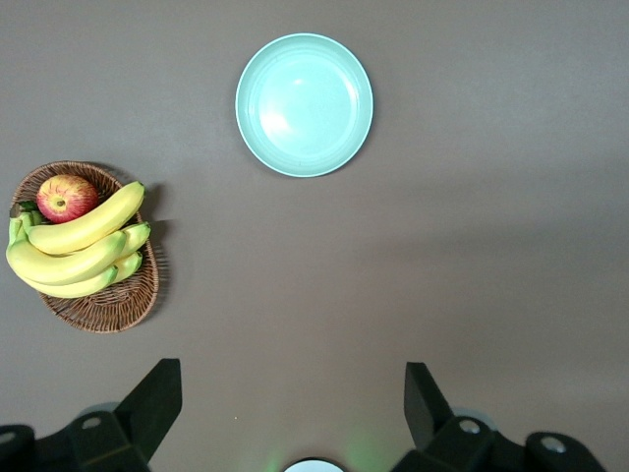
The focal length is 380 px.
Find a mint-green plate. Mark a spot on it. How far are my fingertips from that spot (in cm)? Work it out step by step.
Where the fingertips would meet: at (293, 384), depth ≈ 16.4 cm
Mint-green plate: at (305, 97), depth ≈ 56.5 cm
Ahead = object depth − fingertip depth = 56.5 − 16.4 = 40.1 cm
Right of the fingertips ≈ -0.8 cm
Down from the fingertips ≈ -27.4 cm
Straight-line distance = √(ahead² + right² + down²) = √(40.1² + (-0.8)² + (-27.4)²) = 48.6 cm
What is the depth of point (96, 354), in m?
0.662
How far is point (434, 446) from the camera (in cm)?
9.7
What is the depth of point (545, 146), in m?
0.580
